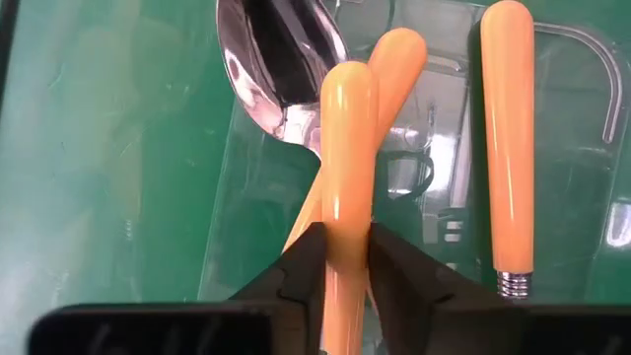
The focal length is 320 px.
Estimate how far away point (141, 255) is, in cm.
13.0
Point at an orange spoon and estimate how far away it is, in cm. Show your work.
Pixel: (349, 103)
Edge pixels: (321, 208), (371, 208)
Span in the image = 371 − 321 = 50 px
Actual span ≈ 1.5 cm
Distance from the camera = focal length × actual span ÷ span in the image = 320 × 1.5 ÷ 50 = 9.6 cm
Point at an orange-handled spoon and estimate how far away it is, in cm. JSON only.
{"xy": [507, 30], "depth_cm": 10.0}
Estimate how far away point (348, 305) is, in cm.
9.8
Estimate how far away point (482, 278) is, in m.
0.114
